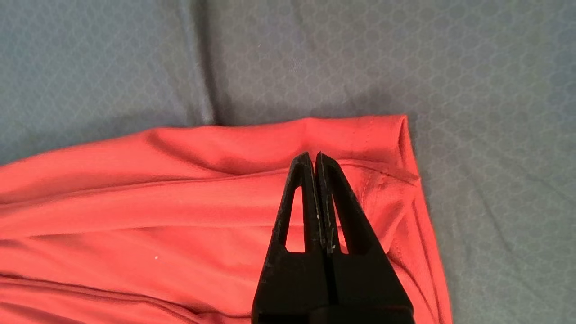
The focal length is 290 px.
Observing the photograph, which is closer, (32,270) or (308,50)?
(308,50)

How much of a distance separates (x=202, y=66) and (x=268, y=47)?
1.54 inches

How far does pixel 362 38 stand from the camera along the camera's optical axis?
0.144 m

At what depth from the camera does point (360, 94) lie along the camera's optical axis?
0.500 feet

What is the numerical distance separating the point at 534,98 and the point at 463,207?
2.50 inches

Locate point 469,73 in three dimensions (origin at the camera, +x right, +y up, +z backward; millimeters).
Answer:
(86, 43, -138)

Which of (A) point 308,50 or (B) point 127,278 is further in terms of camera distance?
(B) point 127,278

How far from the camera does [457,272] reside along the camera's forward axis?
0.571ft

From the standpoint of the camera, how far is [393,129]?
0.148m

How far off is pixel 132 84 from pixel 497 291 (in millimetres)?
256

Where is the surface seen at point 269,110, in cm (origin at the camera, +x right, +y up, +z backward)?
(-1.2, 3.0, -16.6)

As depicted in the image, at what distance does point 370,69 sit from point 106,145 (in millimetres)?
167

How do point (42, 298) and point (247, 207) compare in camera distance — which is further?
point (42, 298)

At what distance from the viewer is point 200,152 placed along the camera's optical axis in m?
0.174

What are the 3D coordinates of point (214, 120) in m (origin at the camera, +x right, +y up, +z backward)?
(-0.044, 0.025, -0.172)

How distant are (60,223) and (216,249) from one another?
0.354ft

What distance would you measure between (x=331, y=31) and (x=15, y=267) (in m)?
0.312

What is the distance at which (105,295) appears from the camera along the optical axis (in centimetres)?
23.5

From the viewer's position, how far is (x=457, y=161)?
15.2 cm

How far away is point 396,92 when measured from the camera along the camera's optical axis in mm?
148

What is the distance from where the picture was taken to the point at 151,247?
20.4 cm
